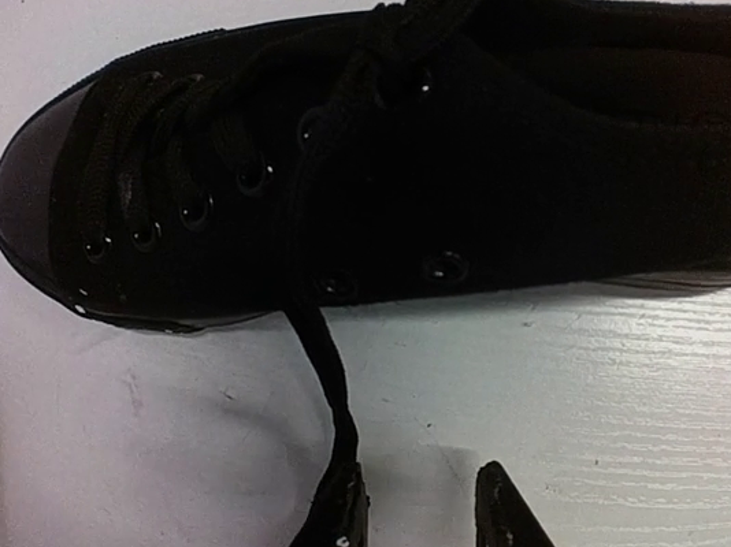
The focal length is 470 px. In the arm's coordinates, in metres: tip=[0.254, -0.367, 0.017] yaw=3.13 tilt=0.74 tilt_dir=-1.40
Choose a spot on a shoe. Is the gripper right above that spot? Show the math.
Shoe: pixel (503, 133)
Where the gripper would land: (439, 463)
Offset right in the image ~ 0.019 m
Offset up in the image ~ 0.057 m
Image right, in the arm's axes = (cos(yaw), sin(yaw)) = (cos(3.13), sin(3.13)) = (-1.000, 0.012)
Image up, in the arm's axes = (-sin(yaw), cos(yaw)) = (-0.012, -1.000)
Move = offset right * image right + offset up * image up = 0.019 * (-1.000, 0.012) + 0.057 * (-0.012, -1.000) = (-0.020, -0.057) m
Goal = tip + move = (0.254, -0.367) + (-0.020, -0.057) = (0.234, -0.424) m
Distance to move = sqrt((-0.020)**2 + (-0.057)**2) = 0.060 m
Lined up (within 0.02 m)? 0.060 >= 0.02, so no
